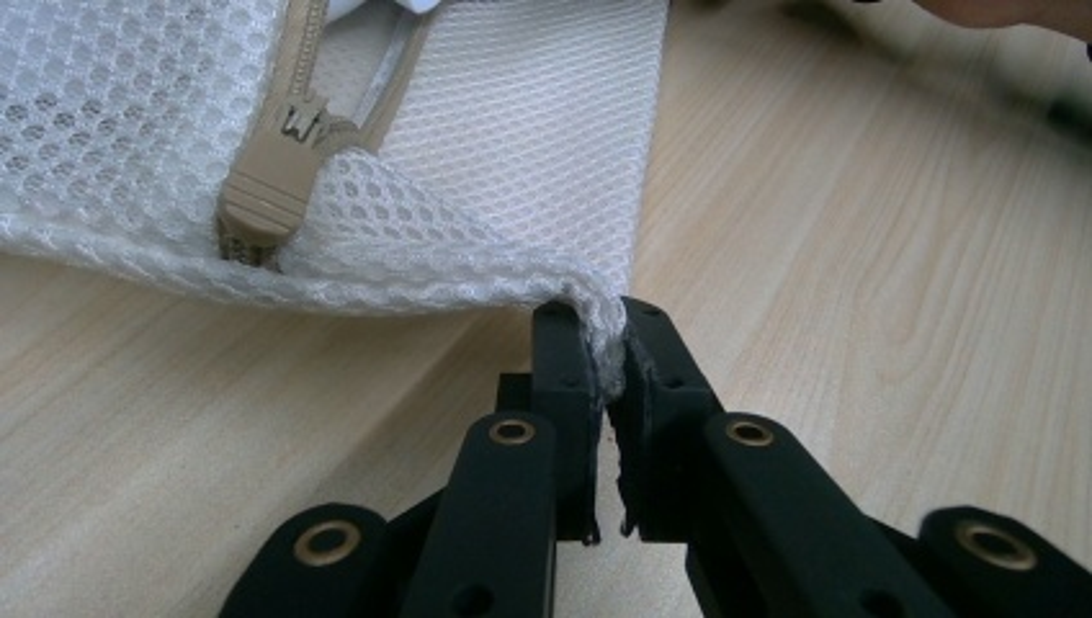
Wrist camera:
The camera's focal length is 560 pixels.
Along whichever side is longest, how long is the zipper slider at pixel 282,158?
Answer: 2.9 centimetres
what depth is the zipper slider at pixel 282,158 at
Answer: 8.9 centimetres
